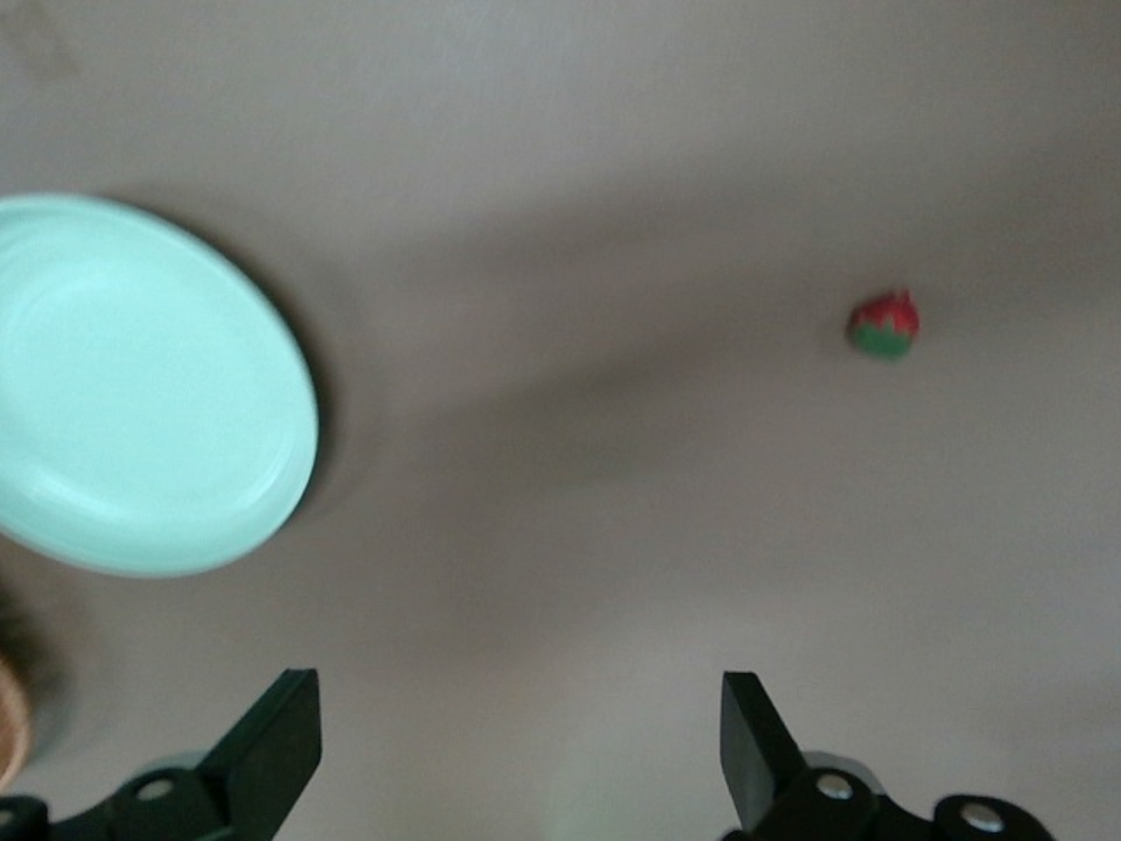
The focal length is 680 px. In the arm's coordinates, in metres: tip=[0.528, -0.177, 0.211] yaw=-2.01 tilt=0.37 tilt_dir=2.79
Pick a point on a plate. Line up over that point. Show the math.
Plate: pixel (142, 388)
Spot straight below the gripper: (529, 363)
Offset right in the image ≈ -0.201 m
Offset up in the image ≈ -0.003 m
Image right, in the arm's axes = (cos(yaw), sin(yaw)) = (cos(-2.01), sin(-2.01)) = (-0.425, -0.905)
Image up, in the arm's axes = (-sin(yaw), cos(yaw)) = (0.905, -0.425)
Move = offset right × image right + offset up × image up = -0.201 × (-0.425, -0.905) + (-0.003) × (0.905, -0.425) = (0.083, 0.183) m
Goal = tip + move = (0.528, -0.177) + (0.083, 0.183) = (0.611, 0.006) m
Length of the move = √(0.083² + 0.183²) = 0.201 m
Lined up before moving (within 0.02 m)? 0.201 ≥ 0.02, so no
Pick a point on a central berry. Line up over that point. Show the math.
Central berry: pixel (885, 323)
Spot straight below the gripper: (529, 363)
Offset right in the image ≈ 0.180 m
Offset up in the image ≈ 0.022 m
Image right, in the arm's axes = (cos(yaw), sin(yaw)) = (cos(-2.01), sin(-2.01)) = (-0.425, -0.905)
Image up, in the arm's axes = (-sin(yaw), cos(yaw)) = (0.905, -0.425)
Move = offset right × image right + offset up × image up = 0.180 × (-0.425, -0.905) + 0.022 × (0.905, -0.425) = (-0.057, -0.172) m
Goal = tip + move = (0.528, -0.177) + (-0.057, -0.172) = (0.471, -0.349) m
Length of the move = √((-0.057)² + (-0.172)²) = 0.181 m
Lined up before moving (within 0.02 m)? 0.181 ≥ 0.02, so no
